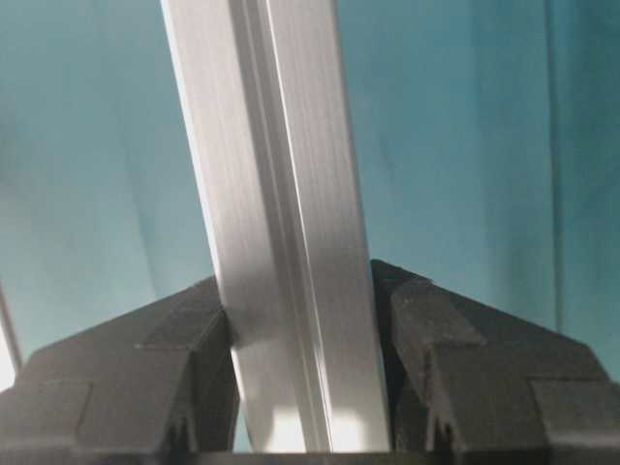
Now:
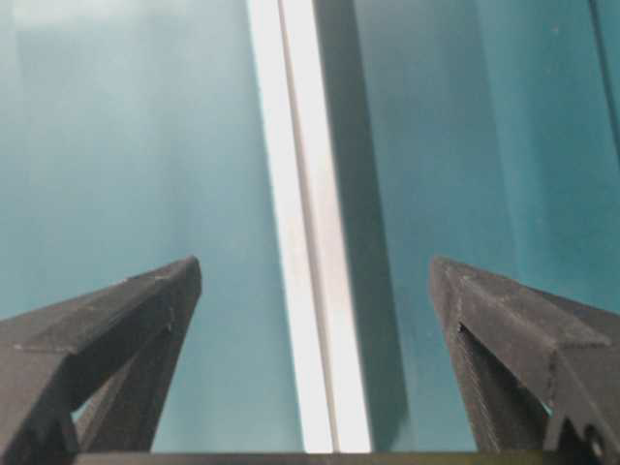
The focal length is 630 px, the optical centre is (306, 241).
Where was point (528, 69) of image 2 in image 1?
out of view
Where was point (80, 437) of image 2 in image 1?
on the gripper
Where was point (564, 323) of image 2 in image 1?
on the gripper
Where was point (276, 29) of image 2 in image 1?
out of view
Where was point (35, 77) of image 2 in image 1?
out of view
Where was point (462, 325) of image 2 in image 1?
on the gripper
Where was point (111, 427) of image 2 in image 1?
on the gripper
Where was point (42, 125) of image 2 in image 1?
[112, 28]
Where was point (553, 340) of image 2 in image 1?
on the gripper
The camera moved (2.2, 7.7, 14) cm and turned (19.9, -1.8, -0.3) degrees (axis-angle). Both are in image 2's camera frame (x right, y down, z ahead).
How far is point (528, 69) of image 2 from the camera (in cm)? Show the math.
Match in image 1: out of view, so can't triangulate
Depth by eye ≈ 34.5 cm
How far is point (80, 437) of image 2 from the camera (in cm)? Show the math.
Match in image 1: it moves with the camera, so can't triangulate
Depth by eye ≈ 11.6 cm
